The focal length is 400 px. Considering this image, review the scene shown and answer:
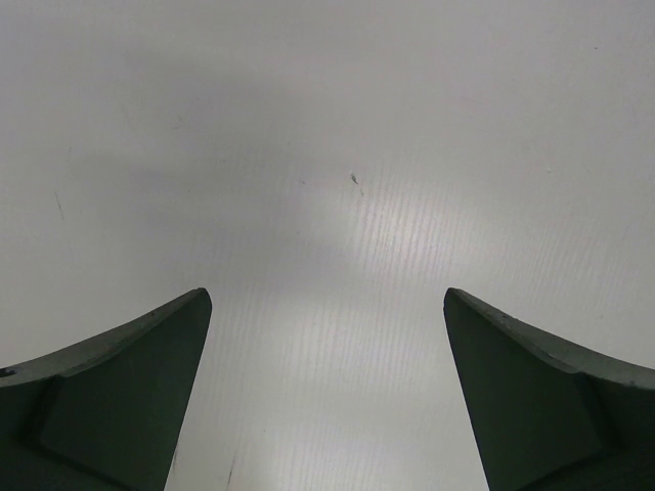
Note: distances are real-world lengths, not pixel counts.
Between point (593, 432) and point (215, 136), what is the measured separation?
240 millimetres

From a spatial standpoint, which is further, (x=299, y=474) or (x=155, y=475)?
(x=299, y=474)

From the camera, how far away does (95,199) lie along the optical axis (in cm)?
25.0

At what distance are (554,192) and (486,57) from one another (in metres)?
0.102

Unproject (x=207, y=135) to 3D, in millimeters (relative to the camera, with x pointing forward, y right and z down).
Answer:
(250, -76, -73)

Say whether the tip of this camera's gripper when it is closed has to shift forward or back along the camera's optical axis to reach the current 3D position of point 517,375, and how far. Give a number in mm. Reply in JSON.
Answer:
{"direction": "back", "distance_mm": 57}

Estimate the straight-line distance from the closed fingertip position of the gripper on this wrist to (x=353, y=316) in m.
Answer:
0.134

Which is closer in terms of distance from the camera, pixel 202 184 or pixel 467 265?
pixel 202 184

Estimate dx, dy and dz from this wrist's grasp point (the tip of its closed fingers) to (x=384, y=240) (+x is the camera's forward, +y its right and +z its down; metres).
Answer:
(0.122, 0.038, -0.025)

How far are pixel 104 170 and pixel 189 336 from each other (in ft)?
0.556

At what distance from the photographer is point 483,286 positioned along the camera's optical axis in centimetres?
28.4

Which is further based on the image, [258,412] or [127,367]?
[258,412]

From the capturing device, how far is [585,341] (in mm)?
300

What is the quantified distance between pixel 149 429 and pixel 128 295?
183 mm

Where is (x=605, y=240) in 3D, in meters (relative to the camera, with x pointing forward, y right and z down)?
(0.287, 0.199, -0.008)

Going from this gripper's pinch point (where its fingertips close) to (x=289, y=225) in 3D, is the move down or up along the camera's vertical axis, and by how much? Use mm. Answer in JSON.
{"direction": "up", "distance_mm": 34}

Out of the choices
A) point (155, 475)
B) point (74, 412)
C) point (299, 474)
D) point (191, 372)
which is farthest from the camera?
point (299, 474)

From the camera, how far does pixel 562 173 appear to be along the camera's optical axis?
0.903ft

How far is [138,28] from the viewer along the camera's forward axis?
236 millimetres

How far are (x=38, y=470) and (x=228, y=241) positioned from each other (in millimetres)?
201

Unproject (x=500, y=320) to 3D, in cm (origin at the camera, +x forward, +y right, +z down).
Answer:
(10.8, 4.6, 1.9)

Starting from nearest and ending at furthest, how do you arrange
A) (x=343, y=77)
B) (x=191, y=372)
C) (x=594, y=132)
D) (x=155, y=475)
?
(x=155, y=475), (x=191, y=372), (x=343, y=77), (x=594, y=132)

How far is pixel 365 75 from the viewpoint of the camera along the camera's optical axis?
25.2cm

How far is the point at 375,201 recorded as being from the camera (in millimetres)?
266

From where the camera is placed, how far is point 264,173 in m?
0.257

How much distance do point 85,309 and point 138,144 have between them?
11.3cm

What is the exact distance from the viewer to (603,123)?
0.272 metres
